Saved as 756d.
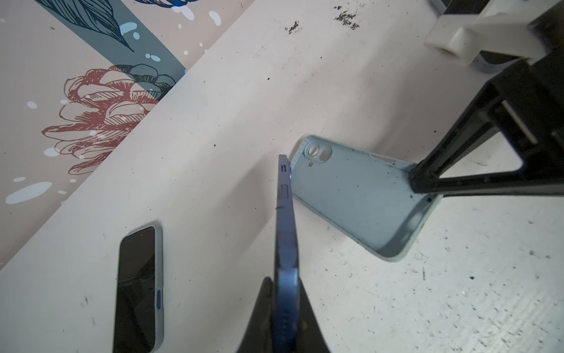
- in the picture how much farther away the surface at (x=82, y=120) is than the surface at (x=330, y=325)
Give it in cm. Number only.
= 16.7
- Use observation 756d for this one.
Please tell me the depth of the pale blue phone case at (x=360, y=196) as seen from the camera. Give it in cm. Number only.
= 18.9
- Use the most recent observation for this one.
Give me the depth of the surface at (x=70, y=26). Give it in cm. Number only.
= 29.9
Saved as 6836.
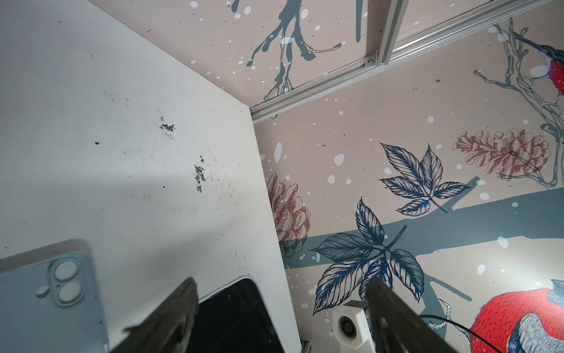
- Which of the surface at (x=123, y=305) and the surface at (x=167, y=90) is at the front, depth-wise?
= surface at (x=123, y=305)
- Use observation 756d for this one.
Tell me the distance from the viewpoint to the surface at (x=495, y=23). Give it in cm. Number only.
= 12.7
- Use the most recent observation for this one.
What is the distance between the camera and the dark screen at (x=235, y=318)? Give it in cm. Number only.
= 35.5
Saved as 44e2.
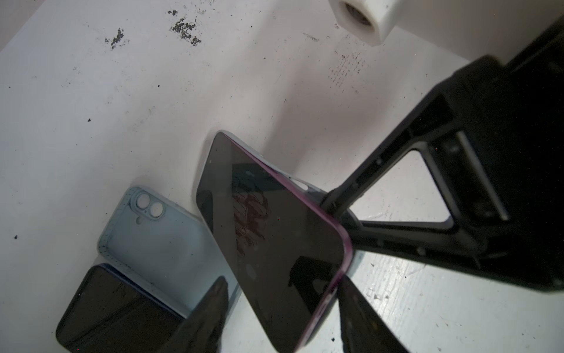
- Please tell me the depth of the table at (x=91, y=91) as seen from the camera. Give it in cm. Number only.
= 24.6
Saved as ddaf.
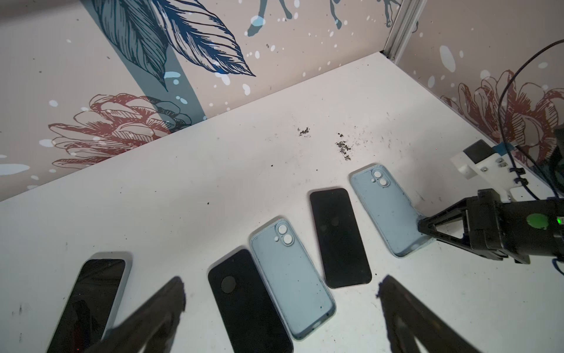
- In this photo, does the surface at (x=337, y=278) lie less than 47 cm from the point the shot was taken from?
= yes
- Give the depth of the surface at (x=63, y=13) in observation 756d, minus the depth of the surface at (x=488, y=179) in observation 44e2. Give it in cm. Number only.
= 22.7
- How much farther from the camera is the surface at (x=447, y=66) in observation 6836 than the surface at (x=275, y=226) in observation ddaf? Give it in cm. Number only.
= 17.7
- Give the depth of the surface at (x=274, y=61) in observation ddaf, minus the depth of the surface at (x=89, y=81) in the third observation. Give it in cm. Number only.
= 21.9
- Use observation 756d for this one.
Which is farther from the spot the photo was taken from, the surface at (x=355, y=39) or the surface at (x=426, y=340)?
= surface at (x=355, y=39)
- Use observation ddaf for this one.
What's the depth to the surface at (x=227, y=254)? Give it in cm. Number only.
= 32.6
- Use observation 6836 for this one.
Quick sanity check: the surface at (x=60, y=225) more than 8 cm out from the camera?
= yes
